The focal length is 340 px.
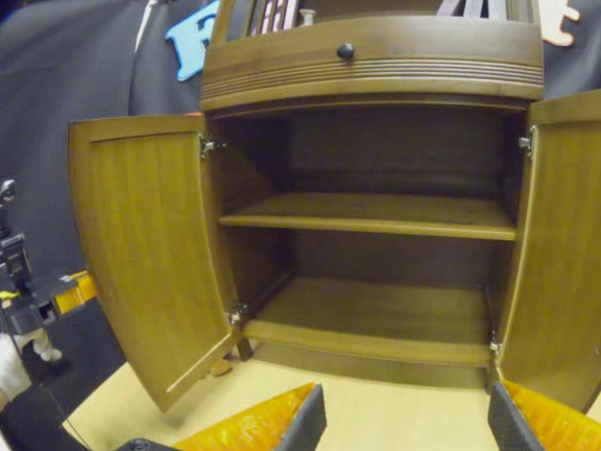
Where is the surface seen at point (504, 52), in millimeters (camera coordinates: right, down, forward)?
(222, -255, 299)

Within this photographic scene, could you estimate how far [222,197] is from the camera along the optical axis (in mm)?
517

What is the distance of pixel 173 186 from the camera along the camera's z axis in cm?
42.3

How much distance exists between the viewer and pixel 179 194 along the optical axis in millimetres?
435

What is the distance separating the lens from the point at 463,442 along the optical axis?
32.4 centimetres

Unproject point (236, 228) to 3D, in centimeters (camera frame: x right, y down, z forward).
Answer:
(-11.1, 0.3, 56.2)

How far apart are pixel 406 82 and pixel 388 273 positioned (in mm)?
492

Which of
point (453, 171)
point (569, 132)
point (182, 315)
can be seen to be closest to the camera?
point (569, 132)

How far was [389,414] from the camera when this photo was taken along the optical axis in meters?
0.409

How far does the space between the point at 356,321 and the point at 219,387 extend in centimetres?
28.8

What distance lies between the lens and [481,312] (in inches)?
21.60

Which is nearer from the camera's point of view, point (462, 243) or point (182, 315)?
point (182, 315)

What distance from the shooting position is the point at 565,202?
0.230m

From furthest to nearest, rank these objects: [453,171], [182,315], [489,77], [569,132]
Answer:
1. [453,171]
2. [182,315]
3. [489,77]
4. [569,132]

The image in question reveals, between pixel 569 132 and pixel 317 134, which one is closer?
pixel 569 132

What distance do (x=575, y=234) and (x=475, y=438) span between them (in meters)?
0.362

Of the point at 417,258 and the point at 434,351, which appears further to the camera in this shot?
the point at 417,258

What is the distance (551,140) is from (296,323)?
0.517 meters

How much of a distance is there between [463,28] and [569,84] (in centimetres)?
59.3

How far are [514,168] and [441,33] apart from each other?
247mm

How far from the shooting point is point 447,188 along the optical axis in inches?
24.66

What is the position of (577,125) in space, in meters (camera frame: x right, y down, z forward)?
(0.223, -0.109, 0.197)

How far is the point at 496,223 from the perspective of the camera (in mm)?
397
